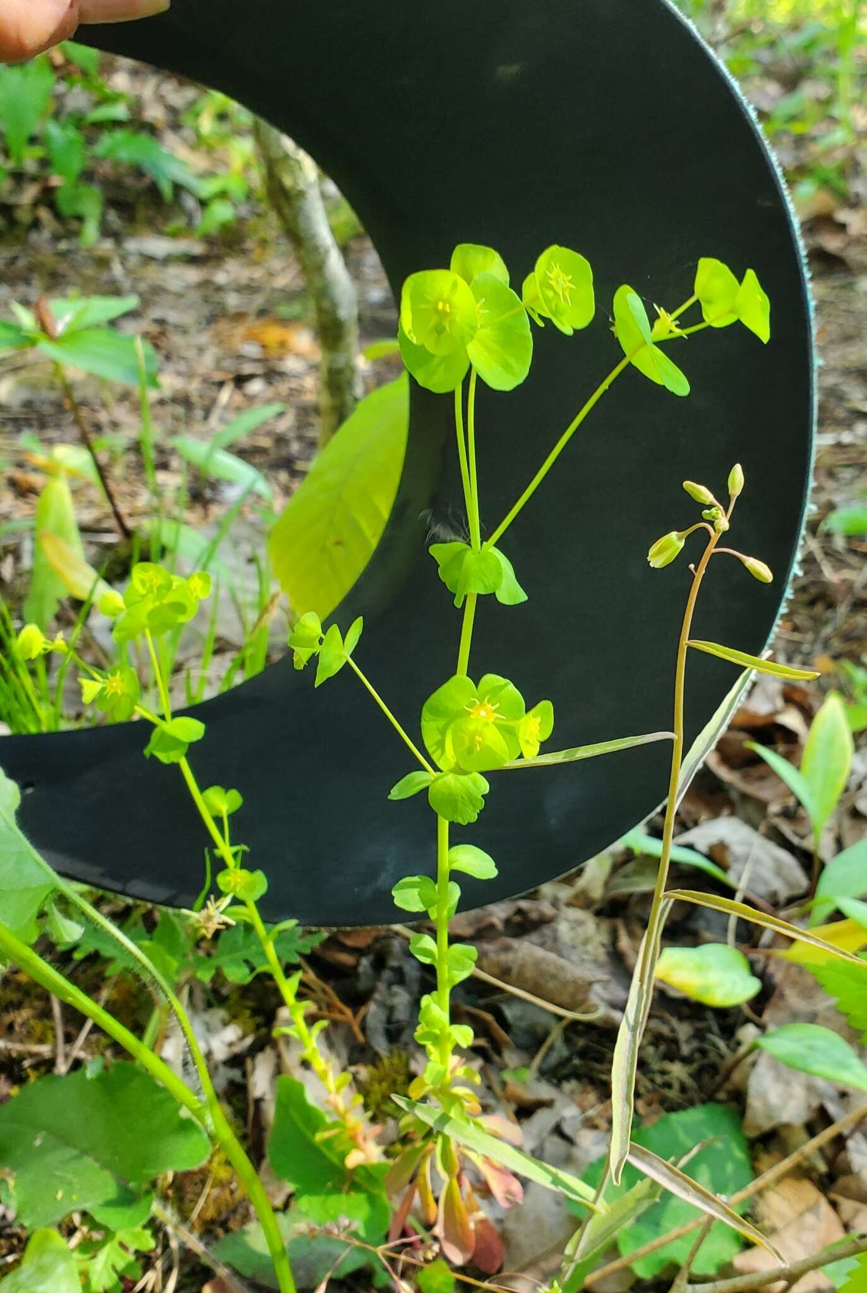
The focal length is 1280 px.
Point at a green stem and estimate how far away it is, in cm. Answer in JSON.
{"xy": [441, 934], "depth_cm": 25.6}
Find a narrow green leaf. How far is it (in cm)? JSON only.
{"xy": [498, 1152], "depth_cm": 25.4}
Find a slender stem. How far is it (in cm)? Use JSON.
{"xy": [556, 452], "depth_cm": 21.6}
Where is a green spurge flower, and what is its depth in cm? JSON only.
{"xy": [465, 324], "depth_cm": 20.5}
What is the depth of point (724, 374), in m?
0.309
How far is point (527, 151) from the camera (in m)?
0.311
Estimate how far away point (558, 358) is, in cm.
32.8
